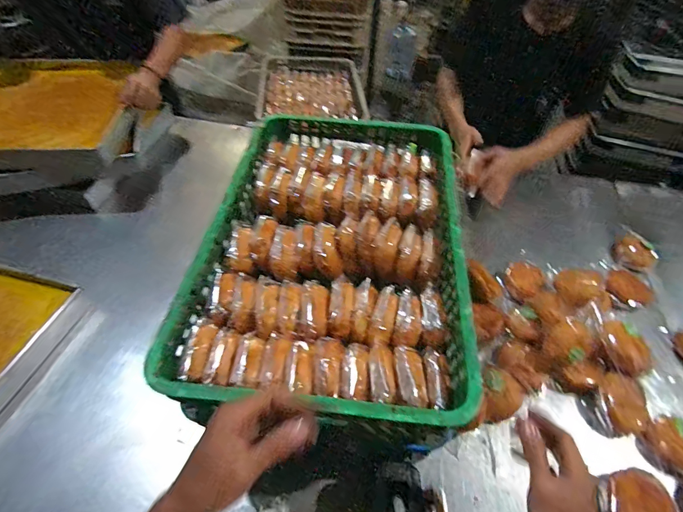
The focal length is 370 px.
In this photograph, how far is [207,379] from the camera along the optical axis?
1.655 ft

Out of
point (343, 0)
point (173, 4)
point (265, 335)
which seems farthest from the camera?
point (343, 0)

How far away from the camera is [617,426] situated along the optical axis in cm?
64.6

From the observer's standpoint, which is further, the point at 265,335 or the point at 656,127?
the point at 656,127

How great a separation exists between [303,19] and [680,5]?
57.32 inches

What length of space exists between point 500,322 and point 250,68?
7.056ft

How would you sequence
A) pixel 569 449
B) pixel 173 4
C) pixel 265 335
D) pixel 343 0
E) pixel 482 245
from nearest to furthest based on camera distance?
pixel 569 449, pixel 265 335, pixel 482 245, pixel 173 4, pixel 343 0

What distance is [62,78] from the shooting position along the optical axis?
1.041 meters

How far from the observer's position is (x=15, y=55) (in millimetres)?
929

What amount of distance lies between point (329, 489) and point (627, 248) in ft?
2.763

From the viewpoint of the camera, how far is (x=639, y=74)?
1.157 metres

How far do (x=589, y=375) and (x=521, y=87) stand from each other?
2.841ft

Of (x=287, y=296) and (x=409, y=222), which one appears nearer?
(x=287, y=296)

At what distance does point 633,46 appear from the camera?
1.143 meters

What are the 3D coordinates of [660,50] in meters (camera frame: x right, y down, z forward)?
(1.030, -0.663, 1.123)

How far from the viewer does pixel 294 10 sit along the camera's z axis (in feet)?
5.822

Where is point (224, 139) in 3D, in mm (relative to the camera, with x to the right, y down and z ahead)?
(-380, -382, 1206)

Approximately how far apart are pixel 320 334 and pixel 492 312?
407 mm

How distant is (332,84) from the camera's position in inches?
62.50

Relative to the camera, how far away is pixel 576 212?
1003 millimetres

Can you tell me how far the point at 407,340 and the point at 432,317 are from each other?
2.23 inches

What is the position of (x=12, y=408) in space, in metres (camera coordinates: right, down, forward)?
(-0.569, 0.264, 0.675)

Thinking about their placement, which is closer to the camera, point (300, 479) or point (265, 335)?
point (265, 335)
